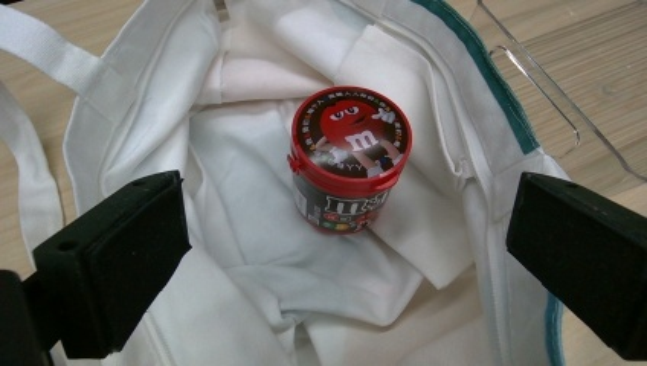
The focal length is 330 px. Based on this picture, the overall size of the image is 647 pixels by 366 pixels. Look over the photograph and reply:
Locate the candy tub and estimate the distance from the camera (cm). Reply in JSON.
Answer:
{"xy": [348, 156], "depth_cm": 16.6}

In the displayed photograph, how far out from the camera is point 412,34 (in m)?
0.23

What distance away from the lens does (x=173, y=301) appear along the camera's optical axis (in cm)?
16.3

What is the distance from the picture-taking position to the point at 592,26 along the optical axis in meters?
0.33

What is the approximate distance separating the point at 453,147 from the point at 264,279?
5.38 inches

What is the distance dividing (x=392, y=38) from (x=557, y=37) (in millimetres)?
200

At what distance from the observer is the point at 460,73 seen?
7.93 inches

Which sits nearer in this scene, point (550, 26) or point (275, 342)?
point (275, 342)

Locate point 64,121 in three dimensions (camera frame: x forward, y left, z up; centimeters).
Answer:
(27.5, 21.7, 5.2)

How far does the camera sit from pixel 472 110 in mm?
188

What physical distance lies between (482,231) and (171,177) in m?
0.14

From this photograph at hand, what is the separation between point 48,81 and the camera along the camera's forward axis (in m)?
0.29

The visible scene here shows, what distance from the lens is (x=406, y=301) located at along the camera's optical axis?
0.652ft

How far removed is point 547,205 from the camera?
79 millimetres

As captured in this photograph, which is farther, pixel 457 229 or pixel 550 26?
pixel 550 26

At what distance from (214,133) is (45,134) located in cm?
14.4

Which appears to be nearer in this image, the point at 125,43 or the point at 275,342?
the point at 275,342

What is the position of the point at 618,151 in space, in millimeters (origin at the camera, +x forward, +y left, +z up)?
(271, -243, 26)
